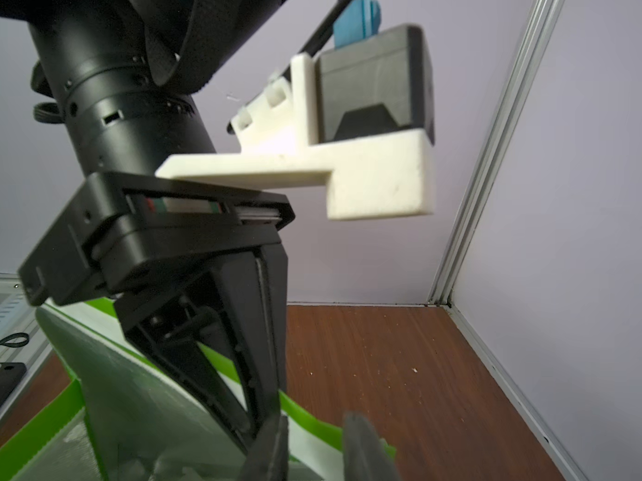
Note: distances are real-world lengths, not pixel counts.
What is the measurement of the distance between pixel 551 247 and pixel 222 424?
0.545 meters

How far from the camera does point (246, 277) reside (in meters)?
0.123

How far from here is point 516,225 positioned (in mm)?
568

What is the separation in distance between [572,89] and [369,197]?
0.568 metres

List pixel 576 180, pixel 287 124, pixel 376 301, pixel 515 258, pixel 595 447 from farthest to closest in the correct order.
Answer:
pixel 376 301
pixel 515 258
pixel 576 180
pixel 595 447
pixel 287 124

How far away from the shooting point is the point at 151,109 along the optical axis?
0.436ft

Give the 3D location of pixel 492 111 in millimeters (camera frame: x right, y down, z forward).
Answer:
(301, -212, 585)

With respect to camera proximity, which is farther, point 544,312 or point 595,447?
point 544,312

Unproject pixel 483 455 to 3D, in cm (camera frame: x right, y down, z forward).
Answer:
(21.8, 27.3, 42.3)

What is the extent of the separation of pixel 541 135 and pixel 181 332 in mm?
609

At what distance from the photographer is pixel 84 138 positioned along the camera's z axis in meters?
0.124

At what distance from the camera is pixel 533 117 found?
55.2 cm

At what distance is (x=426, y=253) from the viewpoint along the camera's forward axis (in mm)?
678

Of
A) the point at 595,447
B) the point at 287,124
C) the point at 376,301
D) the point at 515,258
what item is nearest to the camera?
the point at 287,124

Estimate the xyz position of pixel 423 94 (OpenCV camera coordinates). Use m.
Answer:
(0.027, -0.036, 0.085)

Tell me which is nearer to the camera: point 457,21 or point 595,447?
point 595,447

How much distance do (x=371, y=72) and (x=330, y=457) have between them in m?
0.122

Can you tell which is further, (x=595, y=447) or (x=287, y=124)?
(x=595, y=447)

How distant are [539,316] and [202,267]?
56.4cm

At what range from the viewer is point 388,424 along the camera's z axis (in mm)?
442

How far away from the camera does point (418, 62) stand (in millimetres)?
86

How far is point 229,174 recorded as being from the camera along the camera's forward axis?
10.1cm

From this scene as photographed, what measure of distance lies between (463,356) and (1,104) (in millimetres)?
871
